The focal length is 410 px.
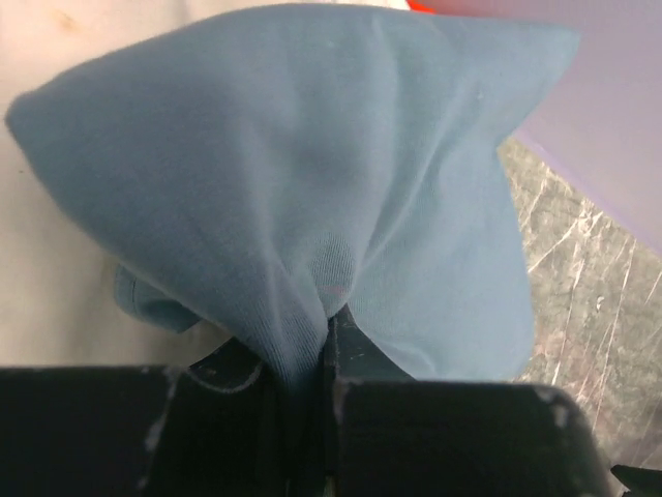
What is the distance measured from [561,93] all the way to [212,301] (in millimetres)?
306

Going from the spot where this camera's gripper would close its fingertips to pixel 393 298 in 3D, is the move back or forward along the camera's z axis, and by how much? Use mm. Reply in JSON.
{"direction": "forward", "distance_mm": 53}

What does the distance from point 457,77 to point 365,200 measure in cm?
9.1

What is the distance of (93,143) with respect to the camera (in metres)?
0.114

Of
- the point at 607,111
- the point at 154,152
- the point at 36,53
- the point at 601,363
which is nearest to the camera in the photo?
the point at 154,152

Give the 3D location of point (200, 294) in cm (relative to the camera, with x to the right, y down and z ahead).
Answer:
(-3.3, 1.1, 10.4)

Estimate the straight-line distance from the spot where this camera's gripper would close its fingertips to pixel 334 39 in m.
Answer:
0.107

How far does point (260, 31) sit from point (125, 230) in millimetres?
93

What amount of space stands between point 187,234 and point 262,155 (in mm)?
41

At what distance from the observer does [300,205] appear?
138mm

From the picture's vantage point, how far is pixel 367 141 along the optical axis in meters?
0.164

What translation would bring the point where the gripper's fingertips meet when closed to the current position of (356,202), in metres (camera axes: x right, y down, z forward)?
(0.016, -0.036, 0.005)

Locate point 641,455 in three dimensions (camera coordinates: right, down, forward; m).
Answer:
(0.431, 0.281, 0.554)

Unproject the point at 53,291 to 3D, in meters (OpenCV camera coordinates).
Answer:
(-0.132, 0.019, 0.191)

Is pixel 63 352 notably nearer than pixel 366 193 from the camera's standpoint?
No

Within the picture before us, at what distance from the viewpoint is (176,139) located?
0.120m

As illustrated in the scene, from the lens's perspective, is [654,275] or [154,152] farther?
[654,275]

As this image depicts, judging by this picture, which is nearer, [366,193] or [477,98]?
[366,193]

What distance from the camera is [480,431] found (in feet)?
0.102

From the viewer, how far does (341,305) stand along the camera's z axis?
0.129 metres

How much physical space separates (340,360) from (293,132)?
0.307 ft

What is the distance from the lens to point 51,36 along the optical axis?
18.4 centimetres

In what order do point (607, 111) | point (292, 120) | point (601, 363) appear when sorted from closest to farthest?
point (292, 120) → point (607, 111) → point (601, 363)

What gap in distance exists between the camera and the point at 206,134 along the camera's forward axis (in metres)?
0.124

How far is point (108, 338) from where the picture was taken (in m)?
0.204

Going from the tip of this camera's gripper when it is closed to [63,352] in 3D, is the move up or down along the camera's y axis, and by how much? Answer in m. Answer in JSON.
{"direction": "down", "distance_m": 0.032}

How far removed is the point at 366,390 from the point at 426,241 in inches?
7.18
